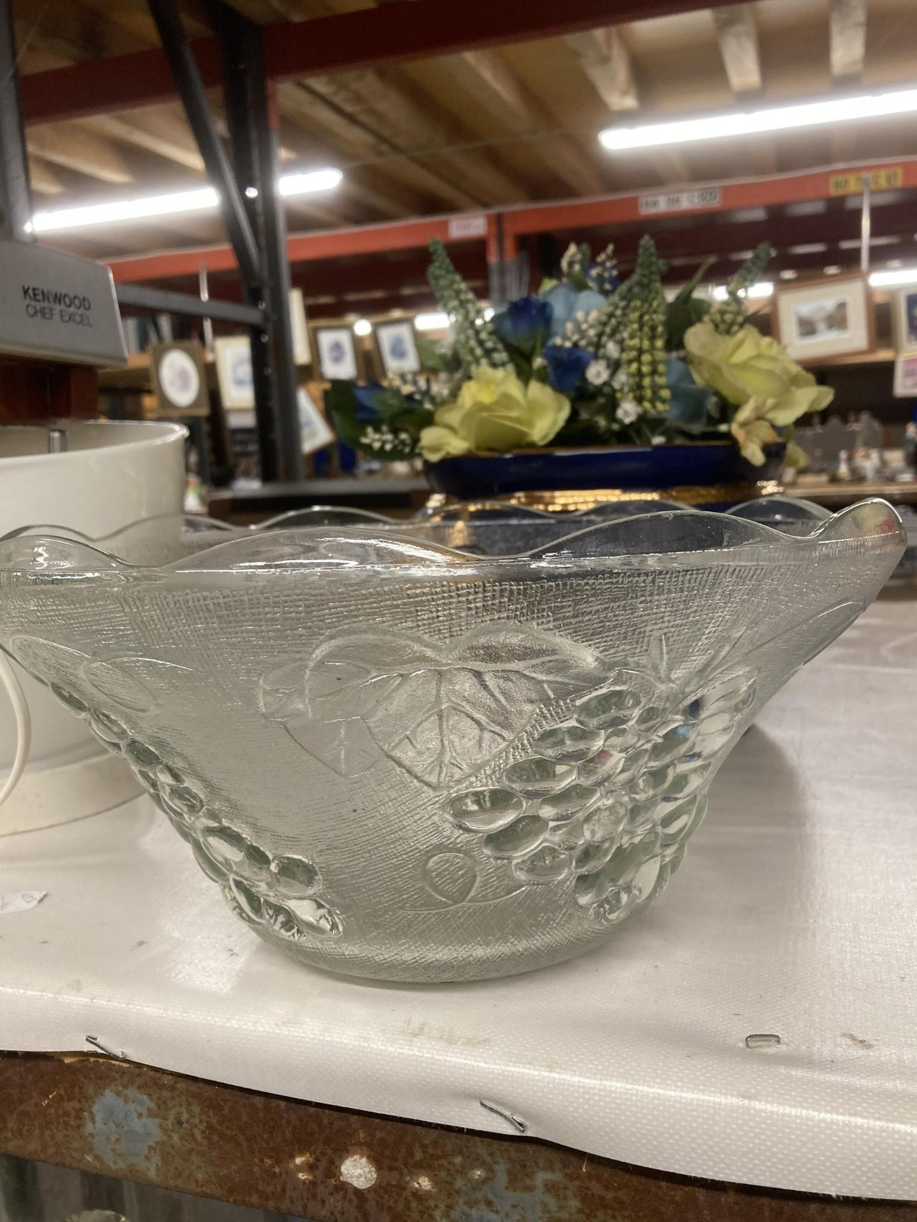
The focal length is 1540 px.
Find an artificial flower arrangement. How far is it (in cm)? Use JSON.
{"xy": [586, 369], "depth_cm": 109.9}
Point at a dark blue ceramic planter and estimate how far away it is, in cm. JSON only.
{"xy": [611, 473], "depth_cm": 105.1}
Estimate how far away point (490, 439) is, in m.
1.10
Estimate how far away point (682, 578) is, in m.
0.63
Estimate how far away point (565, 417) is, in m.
1.09
